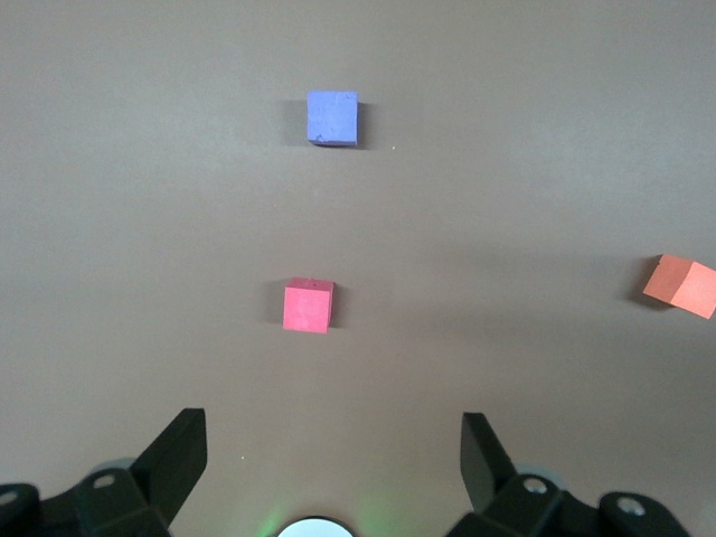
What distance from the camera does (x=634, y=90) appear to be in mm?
578

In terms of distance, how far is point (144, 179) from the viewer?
60.8 cm

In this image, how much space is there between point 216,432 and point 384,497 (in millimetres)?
292

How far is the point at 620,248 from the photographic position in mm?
621

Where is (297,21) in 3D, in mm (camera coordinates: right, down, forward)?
(-85, -330, 565)

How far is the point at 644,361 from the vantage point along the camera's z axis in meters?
0.655

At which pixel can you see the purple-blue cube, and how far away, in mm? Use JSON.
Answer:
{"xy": [332, 119], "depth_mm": 534}

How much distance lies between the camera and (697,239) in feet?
2.025

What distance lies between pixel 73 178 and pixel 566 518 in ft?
2.328

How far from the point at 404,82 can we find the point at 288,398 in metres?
0.492

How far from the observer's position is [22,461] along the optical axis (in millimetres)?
698

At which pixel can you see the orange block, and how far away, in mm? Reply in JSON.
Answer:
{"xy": [681, 285], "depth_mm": 568}

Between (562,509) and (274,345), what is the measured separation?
1.925 ft

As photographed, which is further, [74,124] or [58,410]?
[58,410]

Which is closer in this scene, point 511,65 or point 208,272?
point 511,65

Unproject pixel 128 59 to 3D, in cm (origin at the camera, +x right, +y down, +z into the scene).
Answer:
(-31.3, -28.7, 57.7)

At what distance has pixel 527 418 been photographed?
67.6cm

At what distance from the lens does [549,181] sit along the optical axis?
23.75 inches

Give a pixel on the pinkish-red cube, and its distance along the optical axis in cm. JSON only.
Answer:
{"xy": [307, 304], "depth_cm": 58.3}

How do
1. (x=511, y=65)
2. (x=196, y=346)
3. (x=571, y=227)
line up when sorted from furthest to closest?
(x=196, y=346) > (x=571, y=227) > (x=511, y=65)
